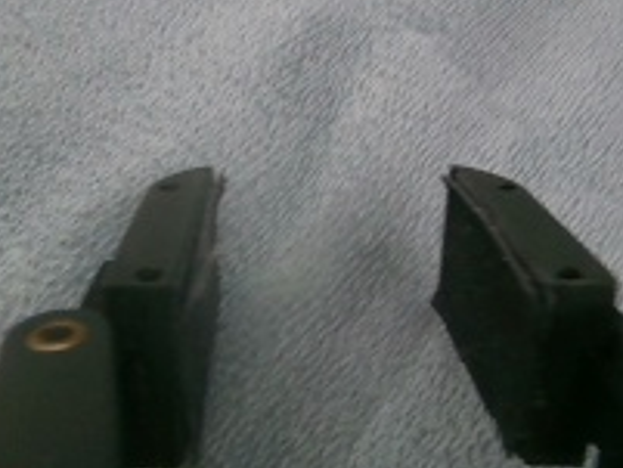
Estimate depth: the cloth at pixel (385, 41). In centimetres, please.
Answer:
16.5 centimetres
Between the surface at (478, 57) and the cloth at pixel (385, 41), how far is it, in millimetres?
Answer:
25 millimetres
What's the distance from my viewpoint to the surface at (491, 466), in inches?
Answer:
4.3 inches
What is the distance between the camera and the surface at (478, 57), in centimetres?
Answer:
17.2 centimetres
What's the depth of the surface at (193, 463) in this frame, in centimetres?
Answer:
9.5 centimetres
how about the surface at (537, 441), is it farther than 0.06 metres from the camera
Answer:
yep
